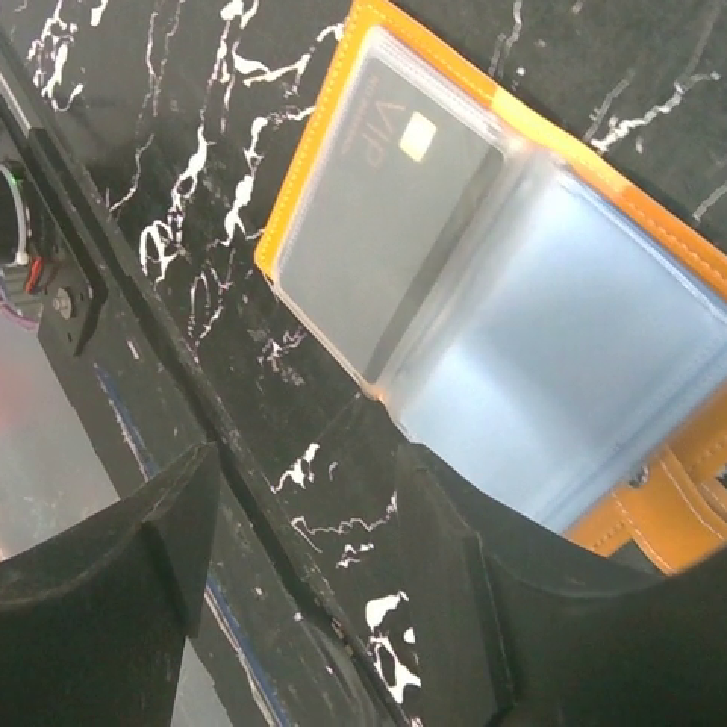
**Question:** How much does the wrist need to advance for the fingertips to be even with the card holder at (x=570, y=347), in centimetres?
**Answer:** 2.4 cm.

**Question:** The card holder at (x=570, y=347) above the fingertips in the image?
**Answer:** Yes.

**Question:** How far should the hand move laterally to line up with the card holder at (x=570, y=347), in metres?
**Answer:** Right: 0.064 m.

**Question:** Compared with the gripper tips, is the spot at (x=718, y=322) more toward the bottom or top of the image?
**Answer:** Top.

